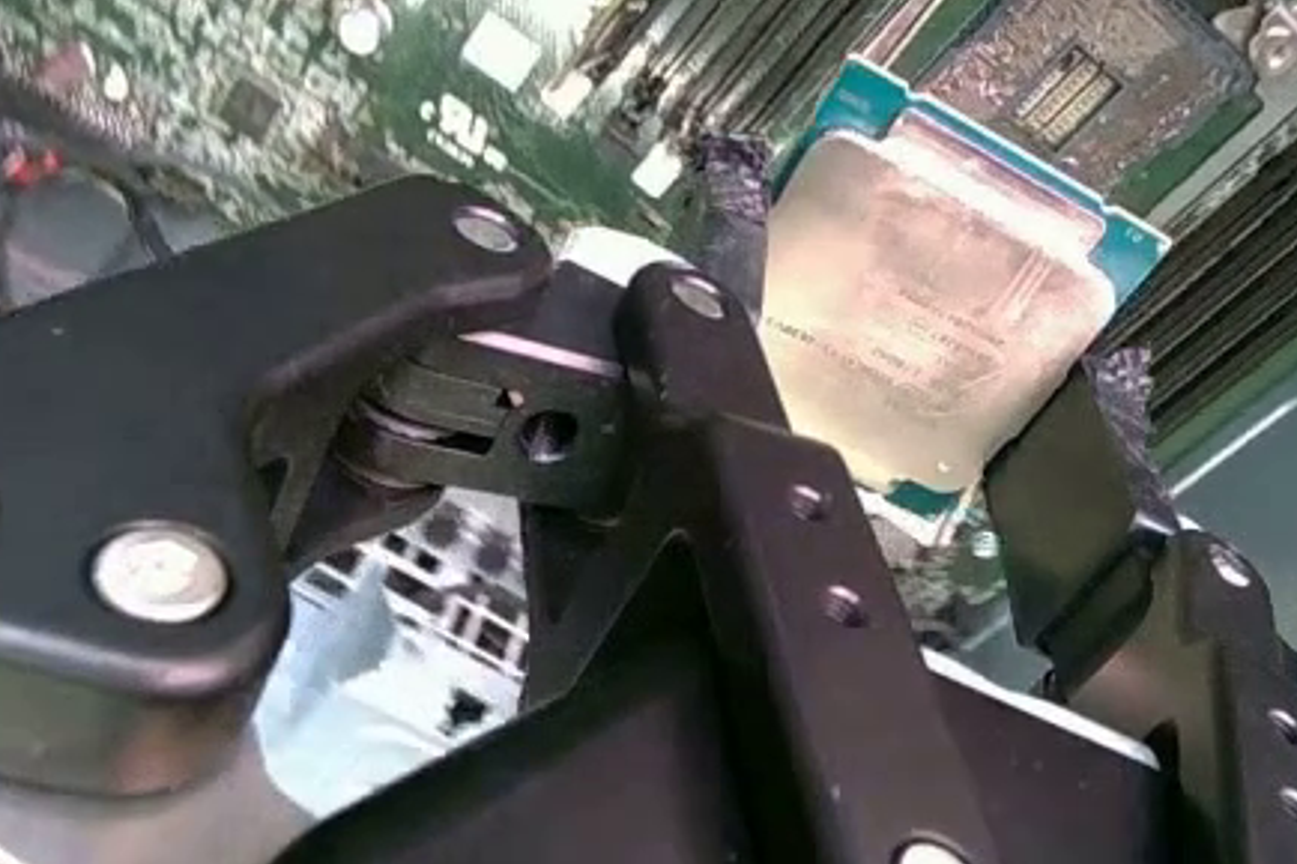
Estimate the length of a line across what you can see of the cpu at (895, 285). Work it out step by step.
True span ≈ 4.3 cm
Edges: (768, 206), (1054, 385)
Span in the image = √((1054 - 768)² + (385 - 206)²) = 337 px
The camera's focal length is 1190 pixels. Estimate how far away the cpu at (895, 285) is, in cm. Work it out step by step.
Depth = focal length × true span / span in the image = 1190 × 4.3 / 337 = 15.2 cm
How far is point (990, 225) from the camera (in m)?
0.138
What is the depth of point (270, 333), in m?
0.081
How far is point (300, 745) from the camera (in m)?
0.248
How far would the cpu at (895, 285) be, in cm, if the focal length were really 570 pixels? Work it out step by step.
Depth = focal length × true span / span in the image = 570 × 4.3 / 337 = 7.3 cm
